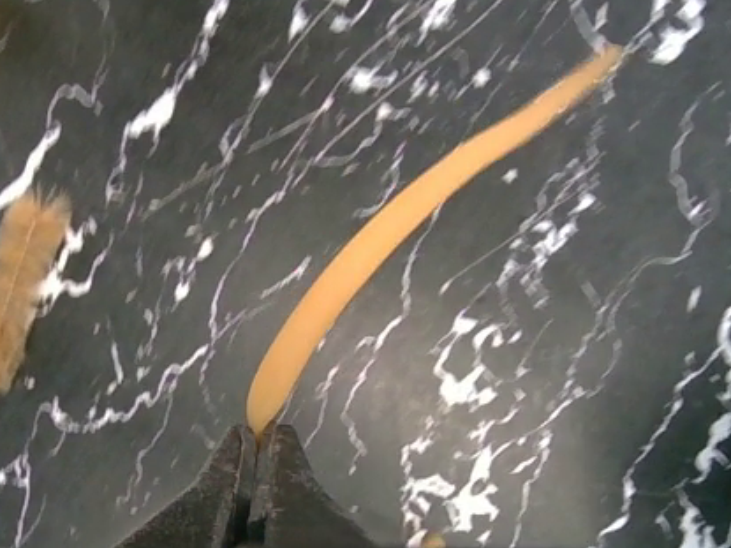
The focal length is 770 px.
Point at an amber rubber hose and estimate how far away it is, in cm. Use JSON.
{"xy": [481, 150], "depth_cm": 35.8}
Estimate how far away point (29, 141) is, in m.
0.360
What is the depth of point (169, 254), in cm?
35.6
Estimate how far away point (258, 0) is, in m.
0.363
